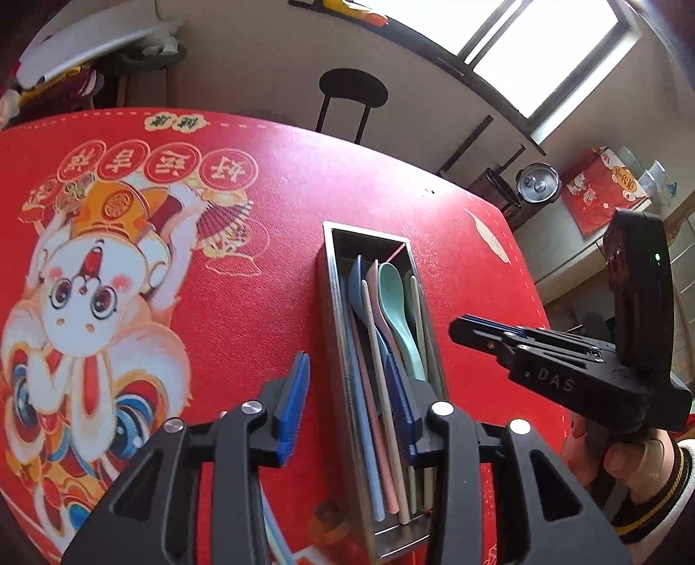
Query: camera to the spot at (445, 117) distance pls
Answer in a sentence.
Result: Relative to the camera, the spot at (445, 117) sits at a depth of 1.005 meters.
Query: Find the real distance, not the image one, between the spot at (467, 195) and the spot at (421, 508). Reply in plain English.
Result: Straight-line distance, the spot at (467, 195) to the spot at (421, 508): 0.568 meters.
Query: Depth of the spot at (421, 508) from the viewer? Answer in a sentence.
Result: From the viewpoint of this photo, the spot at (421, 508) is 0.178 meters away.
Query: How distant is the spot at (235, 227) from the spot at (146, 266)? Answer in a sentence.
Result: The direct distance between the spot at (146, 266) and the spot at (235, 227) works out to 0.094 meters.
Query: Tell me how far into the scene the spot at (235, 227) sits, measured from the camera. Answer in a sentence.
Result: The spot at (235, 227) has a depth from the camera of 0.238 meters.
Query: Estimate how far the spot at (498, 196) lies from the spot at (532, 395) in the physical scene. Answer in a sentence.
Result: The spot at (498, 196) lies at a distance from the spot at (532, 395) of about 1.035 meters.
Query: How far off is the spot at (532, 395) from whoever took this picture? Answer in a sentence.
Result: The spot at (532, 395) has a depth from the camera of 0.318 meters.
